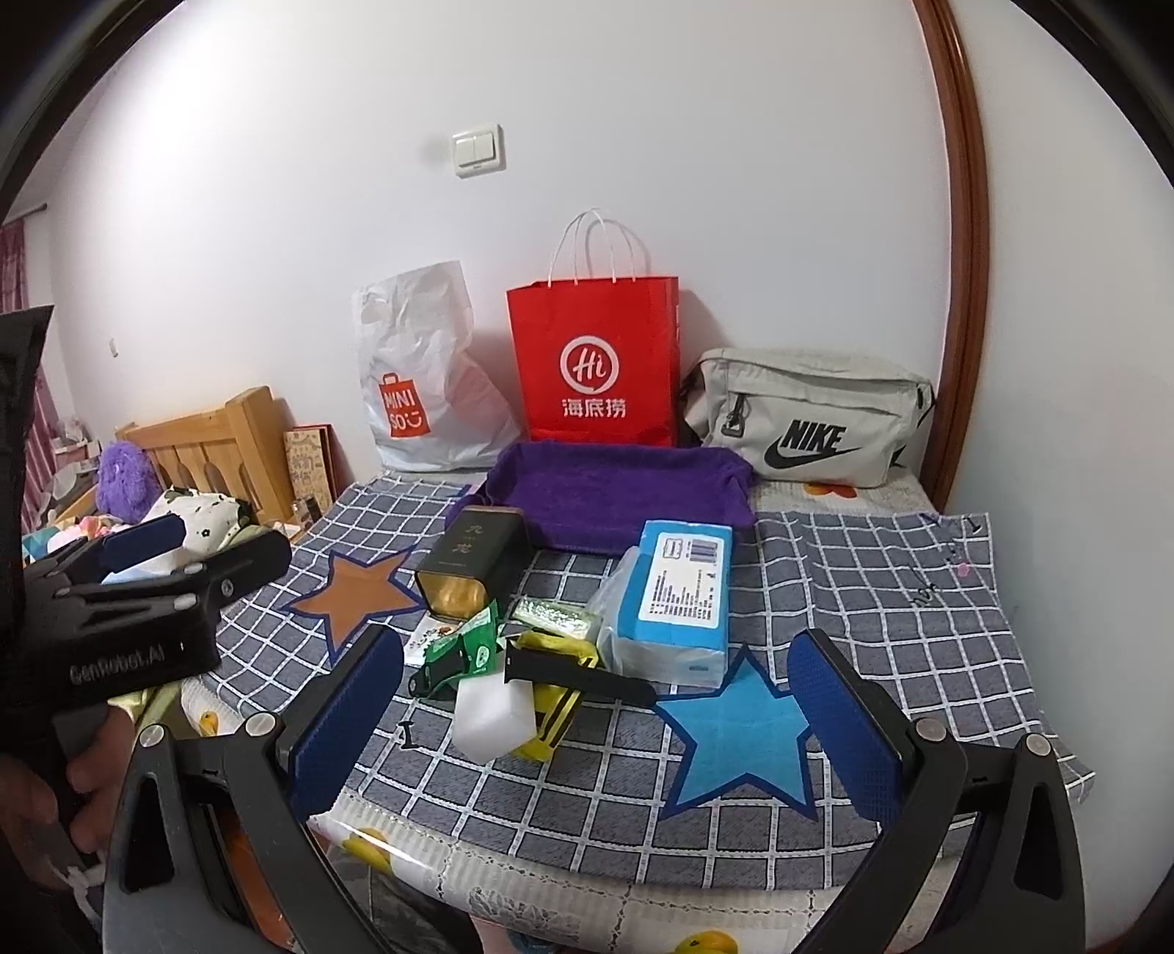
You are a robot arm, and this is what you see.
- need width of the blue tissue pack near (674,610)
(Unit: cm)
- 8.7 centimeters
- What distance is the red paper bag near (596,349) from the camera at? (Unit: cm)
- 60.5 centimeters
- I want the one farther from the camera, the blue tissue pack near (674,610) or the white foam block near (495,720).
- the blue tissue pack
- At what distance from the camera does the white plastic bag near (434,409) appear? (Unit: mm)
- 615 millimeters
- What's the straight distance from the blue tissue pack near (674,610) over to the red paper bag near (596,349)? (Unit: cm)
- 39.5 centimeters
